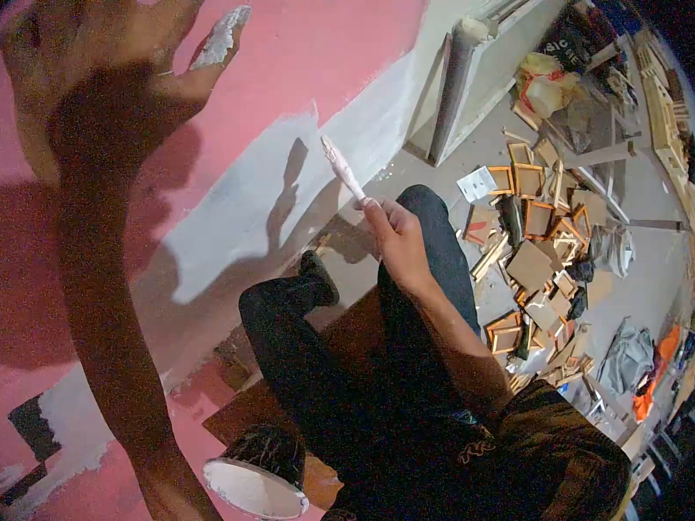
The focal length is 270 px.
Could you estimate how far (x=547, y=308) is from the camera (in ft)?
3.906

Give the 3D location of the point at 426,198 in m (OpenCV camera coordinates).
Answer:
(0.152, -0.116, 0.482)

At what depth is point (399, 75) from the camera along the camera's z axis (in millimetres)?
410

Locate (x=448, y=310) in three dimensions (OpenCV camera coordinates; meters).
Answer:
(0.124, 0.061, 0.306)

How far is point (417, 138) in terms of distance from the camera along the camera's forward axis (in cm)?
108.8

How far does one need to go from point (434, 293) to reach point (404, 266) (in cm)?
5.2

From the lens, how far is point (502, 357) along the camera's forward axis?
1306 millimetres

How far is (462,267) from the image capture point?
466 mm

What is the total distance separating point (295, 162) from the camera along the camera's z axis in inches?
15.83

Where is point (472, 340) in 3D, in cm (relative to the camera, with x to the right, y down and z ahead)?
(16.9, 10.5, 31.6)

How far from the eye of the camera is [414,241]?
29.6cm

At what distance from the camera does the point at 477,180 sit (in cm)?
120.2

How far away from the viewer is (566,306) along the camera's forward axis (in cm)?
118.8
